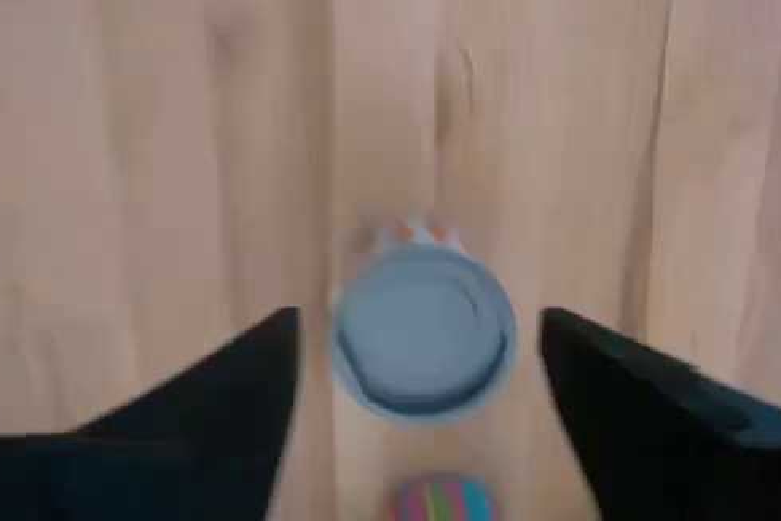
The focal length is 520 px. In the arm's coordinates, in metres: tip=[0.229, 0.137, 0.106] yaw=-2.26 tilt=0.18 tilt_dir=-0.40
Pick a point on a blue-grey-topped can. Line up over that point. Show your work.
Blue-grey-topped can: at (426, 335)
Spot straight below the gripper: (420, 256)
Gap right in the image ≈ 0.002 m
Gap up in the image ≈ -0.028 m
Image right, in the arm's axes = (cos(yaw), sin(yaw)) = (cos(-2.26), sin(-2.26)) = (-0.636, -0.772)
Image up, in the arm's axes = (-sin(yaw), cos(yaw)) = (0.772, -0.636)
Move = gap right * image right + gap up * image up = 0.002 * (-0.636, -0.772) + (-0.028) * (0.772, -0.636) = (-0.023, 0.016) m
Target = tip + move = (0.229, 0.137) + (-0.023, 0.016) = (0.206, 0.153) m
Distance to move = sqrt((-0.023)^2 + 0.016^2) = 0.028 m
Lined up already (within 0.02 m)? 0.028 >= 0.02, so no
